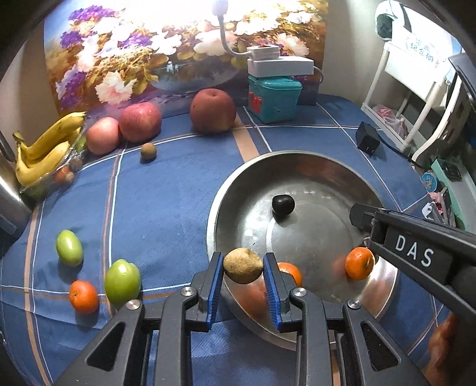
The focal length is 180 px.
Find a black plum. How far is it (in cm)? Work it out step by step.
Pixel: (283, 205)
Endpoints: (271, 205), (294, 205)
Size in pixels = 294 - 271 = 23 px
Real size ≈ 2.6 cm
Distance from the camera = focal length × real size / size in pixels = 180 × 2.6 / 23 = 20.3 cm
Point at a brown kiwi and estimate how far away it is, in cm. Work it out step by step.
Pixel: (242, 265)
Endpoints: (228, 252), (256, 279)
Size in pixels = √((256 - 228)² + (279 - 252)²) = 39 px
Real size ≈ 2.5 cm
Distance from the camera = focal length × real size / size in pixels = 180 × 2.5 / 39 = 11.5 cm
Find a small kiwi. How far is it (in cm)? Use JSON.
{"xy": [148, 151], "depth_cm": 23.2}
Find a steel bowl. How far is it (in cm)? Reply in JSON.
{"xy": [226, 190], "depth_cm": 18.4}
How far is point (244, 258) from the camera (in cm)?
11.2
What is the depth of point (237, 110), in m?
0.328
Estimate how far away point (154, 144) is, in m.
0.261
